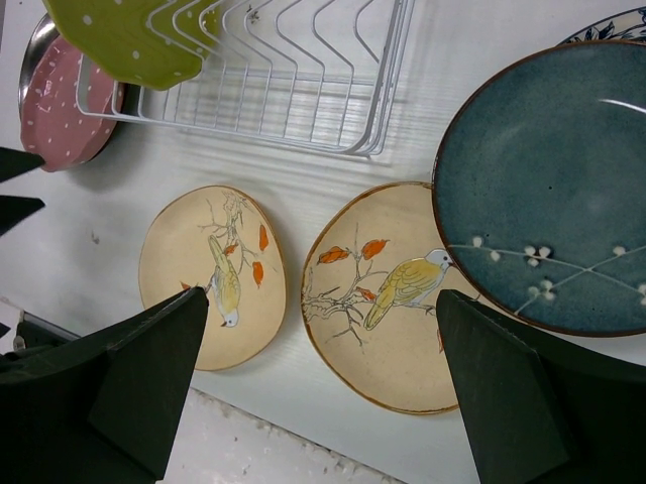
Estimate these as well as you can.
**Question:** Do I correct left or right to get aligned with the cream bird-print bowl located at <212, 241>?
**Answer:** left

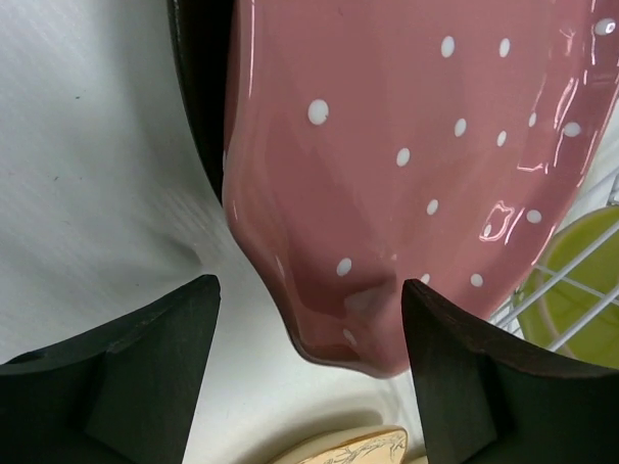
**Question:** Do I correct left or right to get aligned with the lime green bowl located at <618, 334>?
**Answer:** right

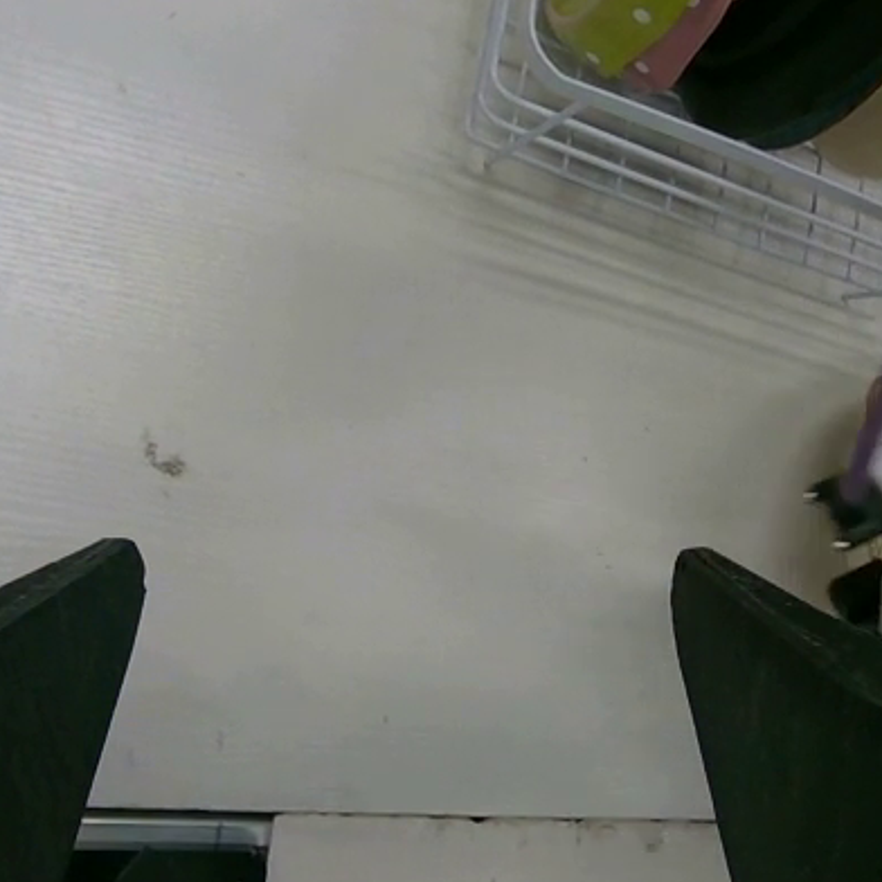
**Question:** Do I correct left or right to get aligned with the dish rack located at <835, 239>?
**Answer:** right

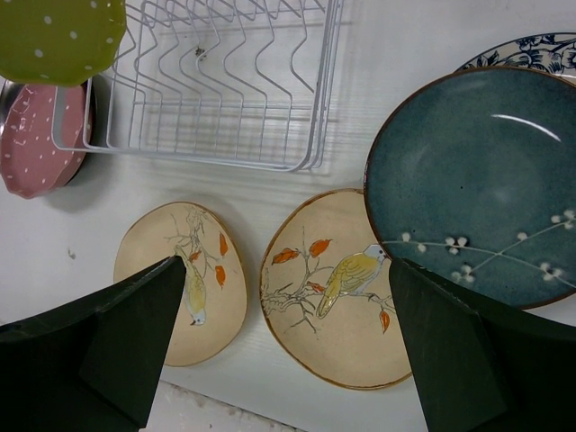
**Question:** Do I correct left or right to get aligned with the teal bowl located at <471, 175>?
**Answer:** right

